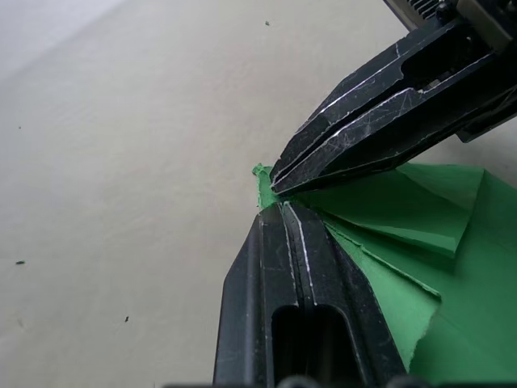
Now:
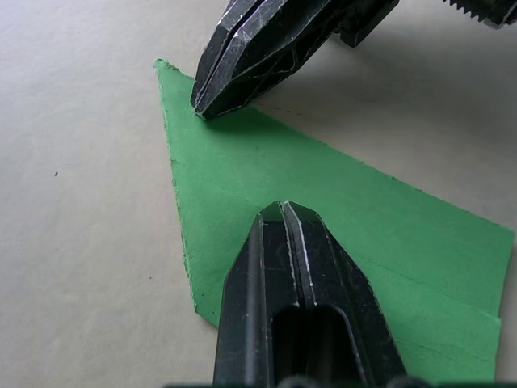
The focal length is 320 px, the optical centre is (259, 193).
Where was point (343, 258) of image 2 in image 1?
on the gripper
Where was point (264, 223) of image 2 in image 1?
on the gripper
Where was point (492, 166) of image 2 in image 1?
out of view
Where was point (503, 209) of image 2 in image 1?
out of view
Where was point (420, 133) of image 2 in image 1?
out of view
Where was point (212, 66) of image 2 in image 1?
moved
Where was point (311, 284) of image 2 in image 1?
on the gripper
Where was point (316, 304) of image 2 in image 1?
on the gripper
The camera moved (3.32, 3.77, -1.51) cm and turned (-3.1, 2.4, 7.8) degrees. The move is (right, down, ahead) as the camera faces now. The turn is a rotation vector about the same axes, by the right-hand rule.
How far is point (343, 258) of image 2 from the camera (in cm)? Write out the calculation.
Same point in image 1: it moves with the camera, so can't triangulate
Estimated depth ≈ 7.0 cm
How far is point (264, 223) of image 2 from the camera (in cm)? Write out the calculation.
Same point in image 1: it moves with the camera, so can't triangulate
Estimated depth ≈ 7.7 cm
